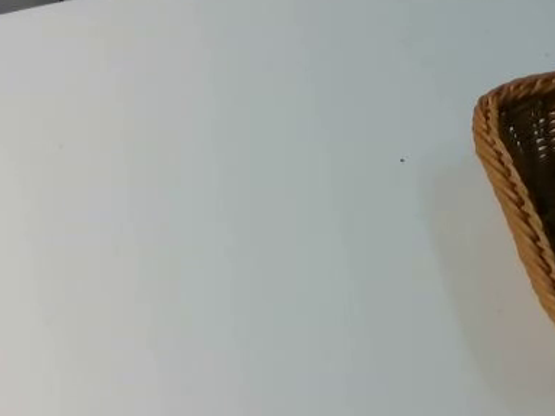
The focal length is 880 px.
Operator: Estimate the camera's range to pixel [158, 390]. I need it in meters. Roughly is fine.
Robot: I'd estimate 0.48 m.
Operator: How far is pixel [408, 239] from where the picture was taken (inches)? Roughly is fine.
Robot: Pixel [408, 239] sits about 21 in away.
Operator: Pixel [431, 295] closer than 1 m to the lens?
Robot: yes
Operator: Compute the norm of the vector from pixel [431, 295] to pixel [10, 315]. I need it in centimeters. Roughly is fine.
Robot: Somewhere around 25 cm.
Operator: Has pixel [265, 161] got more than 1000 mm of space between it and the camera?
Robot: no
